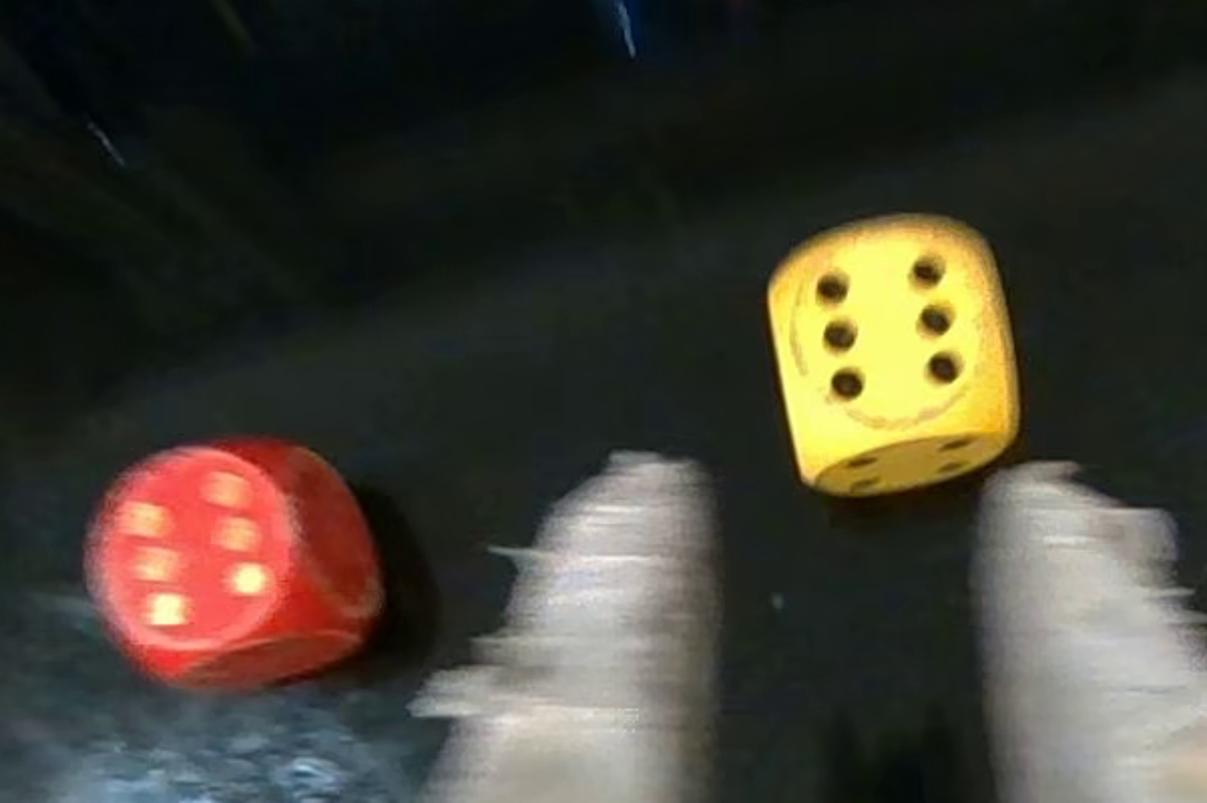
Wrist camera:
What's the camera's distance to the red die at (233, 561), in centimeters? 30.4 centimeters
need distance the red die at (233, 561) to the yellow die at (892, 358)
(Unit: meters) 0.161 meters
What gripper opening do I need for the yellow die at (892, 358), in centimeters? 5.4 centimeters
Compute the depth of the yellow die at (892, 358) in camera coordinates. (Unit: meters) 0.293 meters
